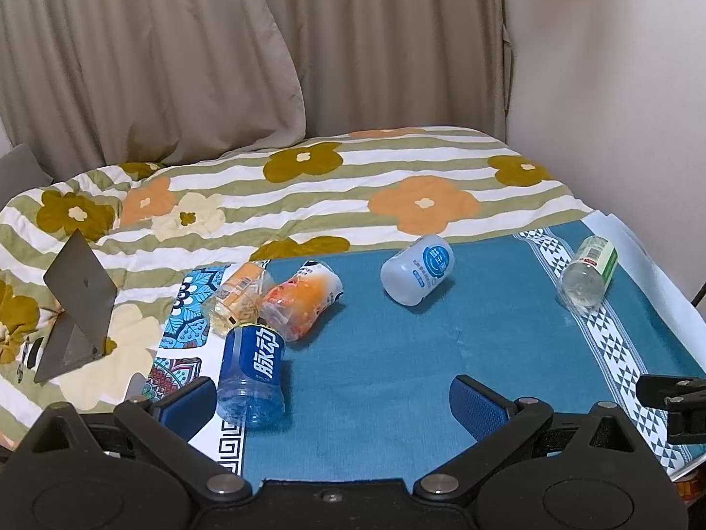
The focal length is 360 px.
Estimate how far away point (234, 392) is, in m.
0.299
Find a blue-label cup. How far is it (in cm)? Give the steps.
Position in the image: (251, 373)
Edge pixels: (219, 377), (281, 377)
Size in the image = 281 − 219 = 62 px
Real size ≈ 5.7 cm
Depth = focal length × real size ÷ size in the image = 360 × 5.7 ÷ 62 = 33.1 cm
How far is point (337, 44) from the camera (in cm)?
116.8
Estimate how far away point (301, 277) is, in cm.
39.8
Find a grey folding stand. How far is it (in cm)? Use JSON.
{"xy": [78, 300], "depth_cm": 62.6}
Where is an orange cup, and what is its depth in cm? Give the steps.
Position in the image: (301, 300)
Edge pixels: (283, 282), (320, 315)
Size in the image = √((320 − 283)² + (315 − 282)²) = 50 px
Real size ≈ 5.4 cm
Depth = focal length × real size ÷ size in the image = 360 × 5.4 ÷ 50 = 38.9 cm
